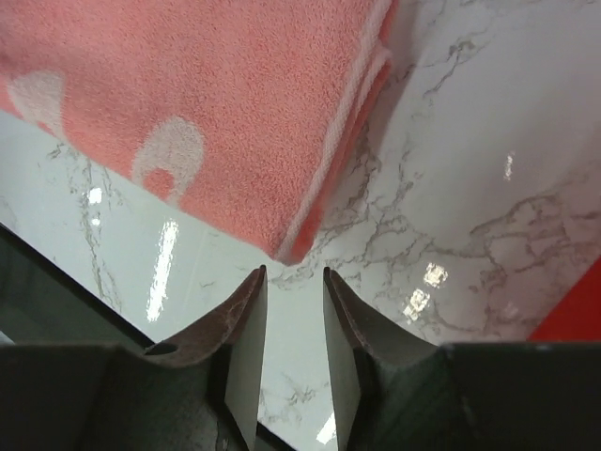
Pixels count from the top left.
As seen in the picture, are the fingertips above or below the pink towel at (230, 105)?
Below.

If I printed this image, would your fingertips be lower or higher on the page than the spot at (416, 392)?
Higher.

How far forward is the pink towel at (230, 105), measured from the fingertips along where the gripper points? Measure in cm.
Roughly 6.5 cm.

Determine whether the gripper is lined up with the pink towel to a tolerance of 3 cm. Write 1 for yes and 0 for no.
0

